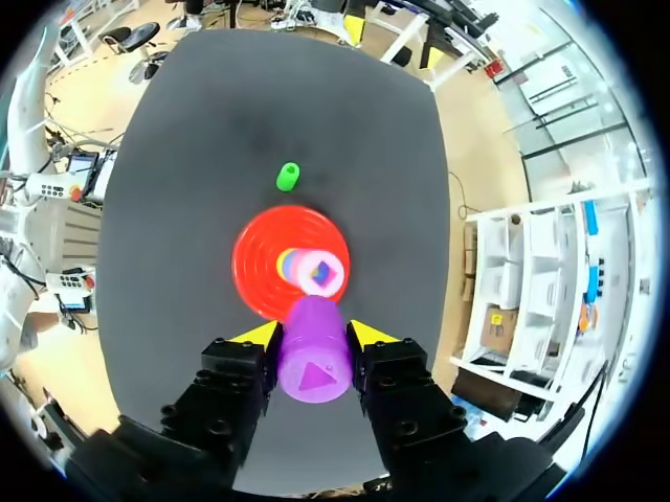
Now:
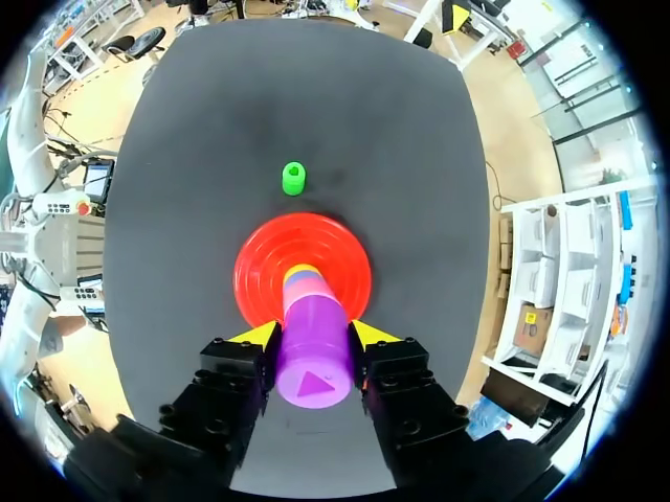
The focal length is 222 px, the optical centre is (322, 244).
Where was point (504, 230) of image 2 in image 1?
[468, 238]
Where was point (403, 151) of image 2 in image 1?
[378, 160]
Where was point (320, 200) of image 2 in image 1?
[308, 196]
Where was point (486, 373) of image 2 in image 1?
[455, 373]
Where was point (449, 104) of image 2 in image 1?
[421, 120]
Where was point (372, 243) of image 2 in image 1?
[350, 236]
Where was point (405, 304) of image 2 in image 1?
[379, 291]
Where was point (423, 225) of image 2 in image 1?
[394, 223]
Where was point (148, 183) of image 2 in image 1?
[146, 173]
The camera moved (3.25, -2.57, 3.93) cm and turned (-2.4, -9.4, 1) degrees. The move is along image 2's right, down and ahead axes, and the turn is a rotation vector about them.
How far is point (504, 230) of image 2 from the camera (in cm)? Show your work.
Same point in image 1: (468, 238)
Lens distortion: too large to triangulate
Estimated depth ≈ 108.5 cm
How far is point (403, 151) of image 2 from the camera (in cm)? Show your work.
Same point in image 1: (378, 160)
Lens distortion: too large to triangulate
Estimated depth ≈ 30.0 cm
